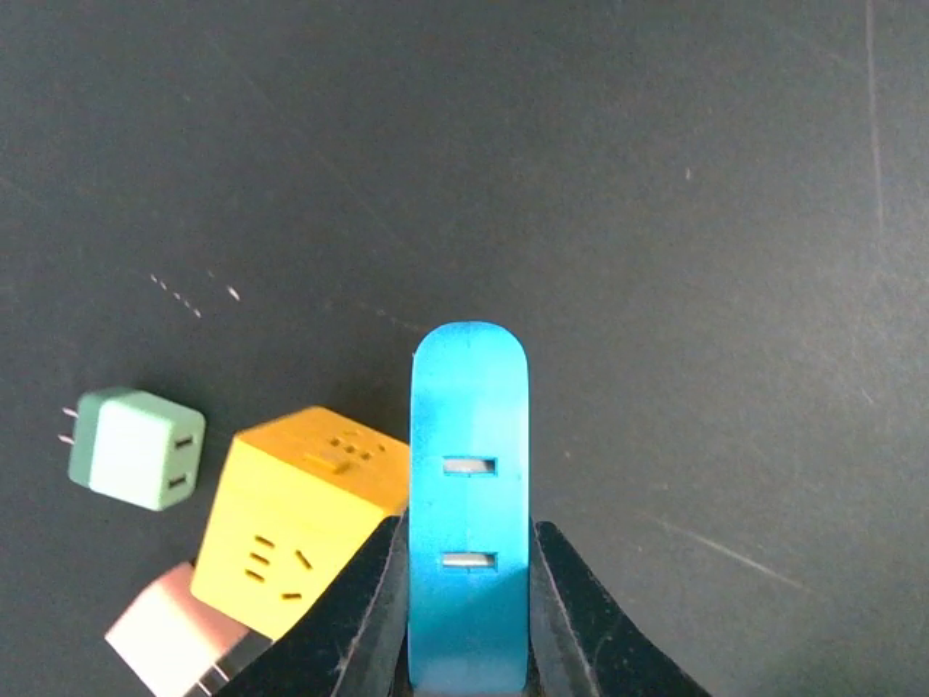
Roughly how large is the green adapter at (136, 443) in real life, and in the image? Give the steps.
Real span: about 4.6 cm
Opposite edges: (126, 501), (146, 391)
Apparent span = sqrt((146 - 126)^2 + (501 - 391)^2) = 112 px
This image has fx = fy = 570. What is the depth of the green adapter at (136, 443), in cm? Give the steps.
Depth = focal length * real span / apparent span = 570 * 4.6 / 112 = 23.4 cm
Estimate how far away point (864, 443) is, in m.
0.192
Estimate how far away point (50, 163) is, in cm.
26.0
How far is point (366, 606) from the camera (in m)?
0.067
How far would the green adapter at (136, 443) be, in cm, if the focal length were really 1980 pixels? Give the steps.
Depth = focal length * real span / apparent span = 1980 * 4.6 / 112 = 81.3 cm
